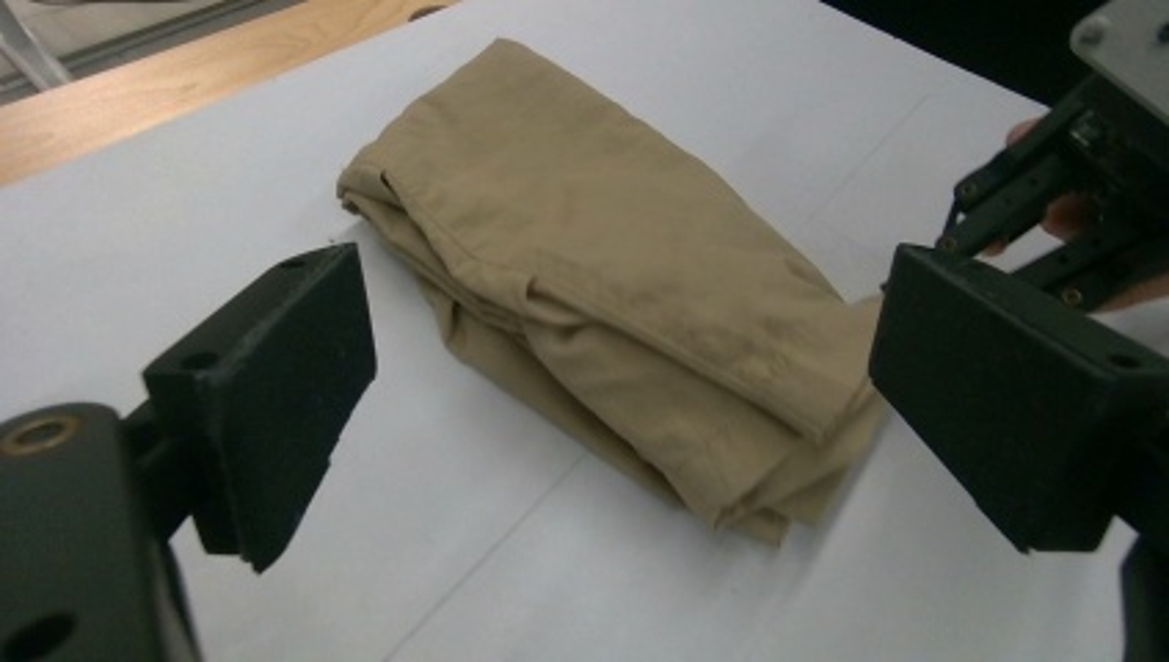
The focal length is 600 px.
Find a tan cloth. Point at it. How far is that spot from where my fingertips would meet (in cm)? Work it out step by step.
Where the fingertips would meet: at (610, 305), depth: about 10.8 cm
Tan cloth: at (607, 260), depth: about 22.7 cm
Ahead = object depth - fingertip depth = 22.7 - 10.8 = 11.9 cm
Right of the fingertips: about 0.4 cm
Down from the fingertips: about -2.2 cm
Distance = sqrt(ahead^2 + right^2 + down^2) = sqrt(11.9^2 + 0.4^2 + (-2.2)^2) = 12.1 cm
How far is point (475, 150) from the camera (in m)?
0.288
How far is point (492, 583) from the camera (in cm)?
21.4
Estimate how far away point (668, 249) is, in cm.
23.3
